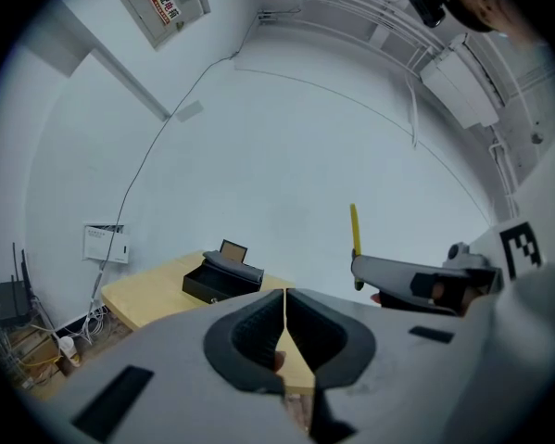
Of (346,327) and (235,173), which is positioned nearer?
(346,327)

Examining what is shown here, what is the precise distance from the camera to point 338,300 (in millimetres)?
82

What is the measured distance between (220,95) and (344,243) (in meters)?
1.361

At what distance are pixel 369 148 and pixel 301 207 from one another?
66.1 cm

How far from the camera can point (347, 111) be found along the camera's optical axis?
31.42 inches

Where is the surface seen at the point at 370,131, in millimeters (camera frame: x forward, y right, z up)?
(803, 683, 671)

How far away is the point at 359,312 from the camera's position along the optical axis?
6.4cm

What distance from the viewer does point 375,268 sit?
0.375 feet

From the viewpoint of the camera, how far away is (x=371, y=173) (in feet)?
2.644

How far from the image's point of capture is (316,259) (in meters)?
0.805

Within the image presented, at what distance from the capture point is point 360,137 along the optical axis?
80.2 centimetres

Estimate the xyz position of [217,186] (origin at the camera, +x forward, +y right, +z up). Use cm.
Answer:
(78.5, -36.0, 20.9)

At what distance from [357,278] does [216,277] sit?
0.508m

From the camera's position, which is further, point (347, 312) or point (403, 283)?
point (403, 283)

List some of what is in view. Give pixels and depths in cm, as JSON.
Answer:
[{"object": "yellow knife", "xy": [355, 228], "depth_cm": 14.2}]

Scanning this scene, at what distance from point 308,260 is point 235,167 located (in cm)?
70.6

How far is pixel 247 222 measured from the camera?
0.792 meters

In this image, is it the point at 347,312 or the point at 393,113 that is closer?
the point at 347,312
